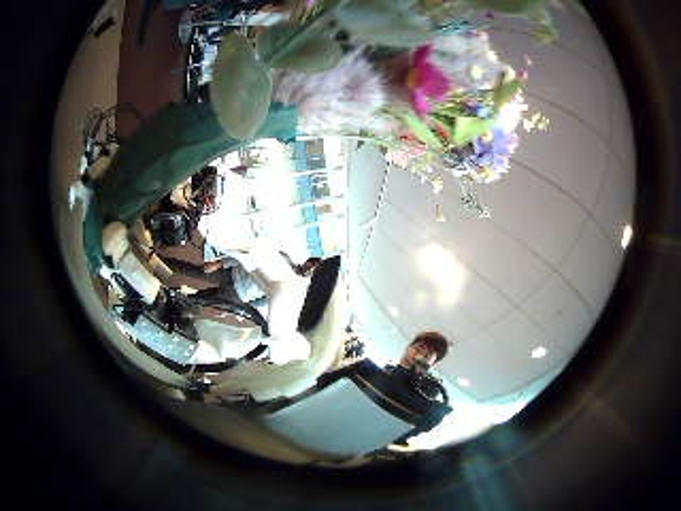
depth of the surface at (275, 126)
Options: 3.9 centimetres | 1.9 centimetres | 7.8 centimetres | 1.0 centimetres
7.8 centimetres
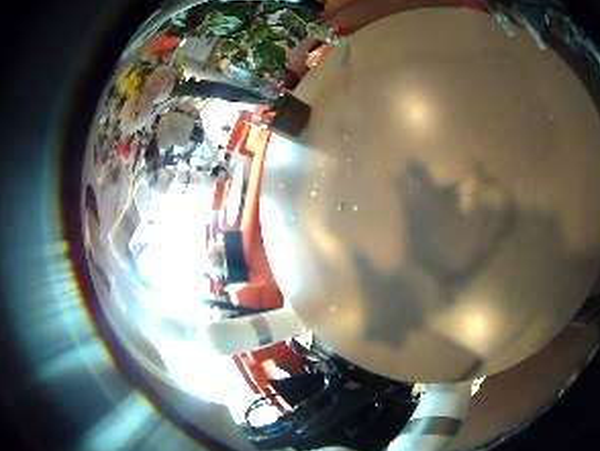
depth of the surface at (260, 315)
Options: 44.7 centimetres | 193.2 centimetres | 21.5 centimetres | 93.0 centimetres
44.7 centimetres
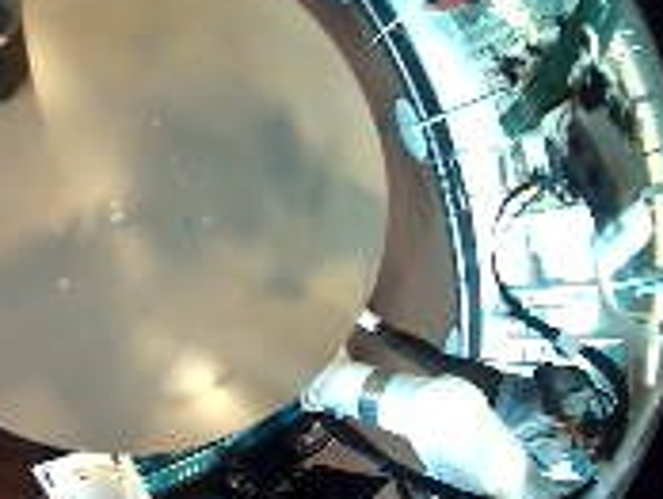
depth of the surface at (261, 215)
Options: 12.2 centimetres | 39.5 centimetres | 6.8 centimetres | 21.9 centimetres
39.5 centimetres
